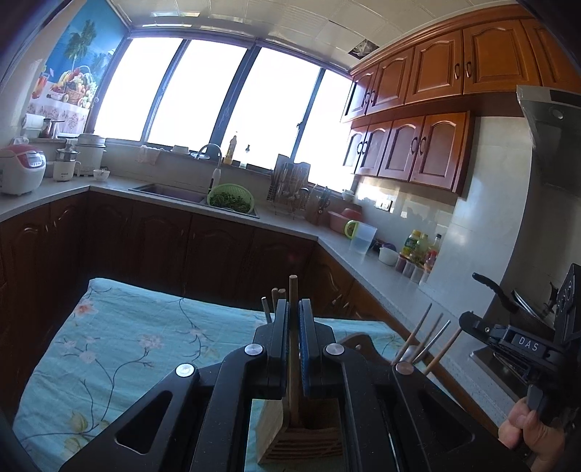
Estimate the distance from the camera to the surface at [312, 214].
roughly 1.634 meters
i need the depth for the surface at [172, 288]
roughly 1.160 meters
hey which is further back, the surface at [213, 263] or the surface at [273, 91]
the surface at [273, 91]
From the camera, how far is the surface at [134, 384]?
roughly 0.204 meters
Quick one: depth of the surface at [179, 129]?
roughly 1.477 meters
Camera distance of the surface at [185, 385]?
roughly 0.056 meters
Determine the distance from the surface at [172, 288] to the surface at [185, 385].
roughly 1.311 meters
